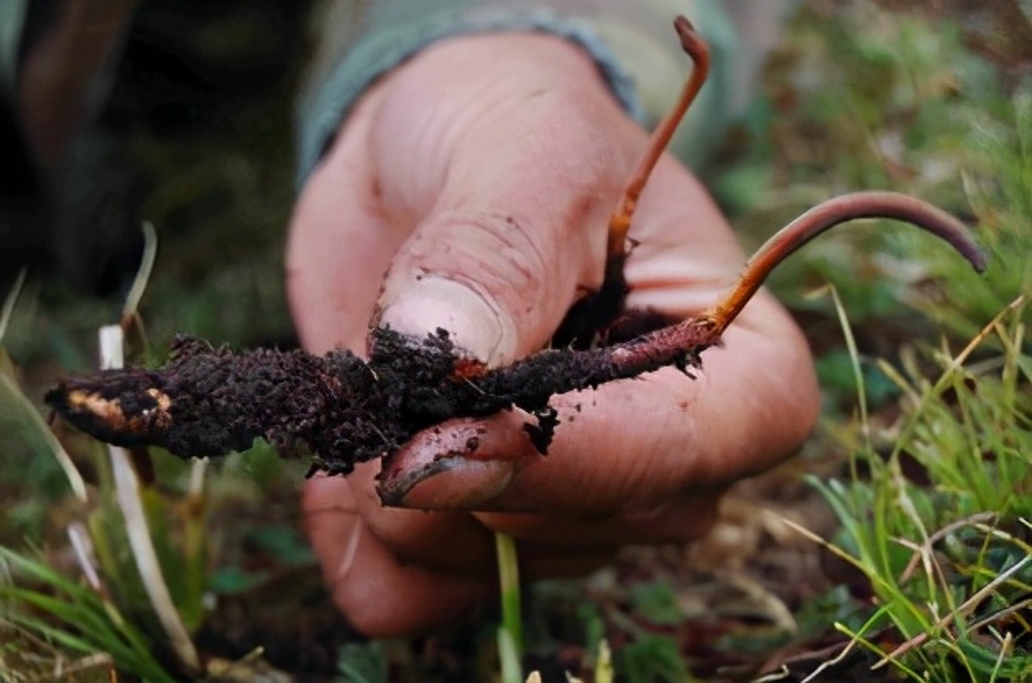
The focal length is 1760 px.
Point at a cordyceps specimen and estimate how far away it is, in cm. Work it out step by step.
Location: (434, 366)
Edge pixels: (66, 419), (947, 215)
Size in pixels = √((947 - 66)² + (419 - 215)²) = 904 px
Real size ≈ 10.5 cm
Distance from the camera = focal length × real size / size in pixels = 1760 × 10.5 / 904 = 20.4 cm
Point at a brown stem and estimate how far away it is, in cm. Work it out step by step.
Location: (720, 316)
Edge pixels: (488, 409), (932, 207)
Size in pixels = √((932 - 488)² + (409 - 207)²) = 488 px
Real size ≈ 5.9 cm
Distance from the camera = focal length × real size / size in pixels = 1760 × 5.9 / 488 = 21.3 cm
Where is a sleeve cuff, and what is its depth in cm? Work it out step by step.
Location: (419, 38)
Edge pixels: (301, 107), (597, 35)
Size in pixels = √((597 - 301)² + (107 - 35)²) = 305 px
Real size ≈ 5.9 cm
Distance from the camera = focal length × real size / size in pixels = 1760 × 5.9 / 305 = 34.0 cm
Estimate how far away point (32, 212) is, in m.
0.396
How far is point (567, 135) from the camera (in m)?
0.257
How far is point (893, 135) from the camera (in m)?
0.407
